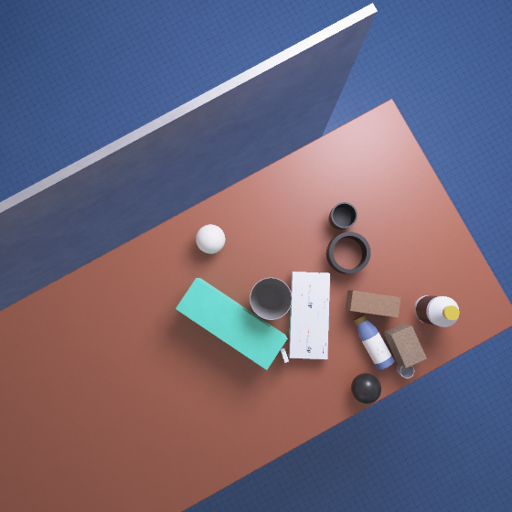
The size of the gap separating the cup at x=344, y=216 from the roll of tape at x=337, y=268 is 9 mm.
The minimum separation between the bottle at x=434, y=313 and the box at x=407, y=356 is 35 mm.
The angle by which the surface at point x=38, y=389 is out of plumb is 90 deg.
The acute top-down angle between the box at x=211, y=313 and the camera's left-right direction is 34 deg.
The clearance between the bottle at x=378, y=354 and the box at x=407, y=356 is 8 mm.
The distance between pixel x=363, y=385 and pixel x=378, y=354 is 78 mm.
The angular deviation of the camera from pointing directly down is 3 deg.
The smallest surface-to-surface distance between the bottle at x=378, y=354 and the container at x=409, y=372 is 18 mm.
